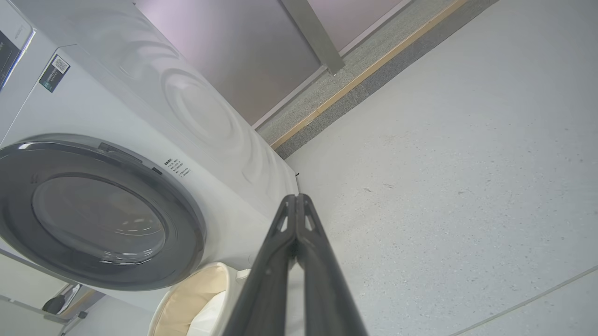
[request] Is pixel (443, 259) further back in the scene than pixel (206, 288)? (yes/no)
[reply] no
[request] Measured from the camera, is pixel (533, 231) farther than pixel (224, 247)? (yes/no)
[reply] no
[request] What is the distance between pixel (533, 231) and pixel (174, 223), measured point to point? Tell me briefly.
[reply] Close to 73.4 centimeters.
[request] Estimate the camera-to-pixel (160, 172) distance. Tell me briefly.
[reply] Pixel (160, 172) sits about 48.6 centimeters away.
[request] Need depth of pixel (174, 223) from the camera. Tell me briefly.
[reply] 52.8 centimeters from the camera.
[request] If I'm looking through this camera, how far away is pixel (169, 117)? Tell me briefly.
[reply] 49.0 centimeters.
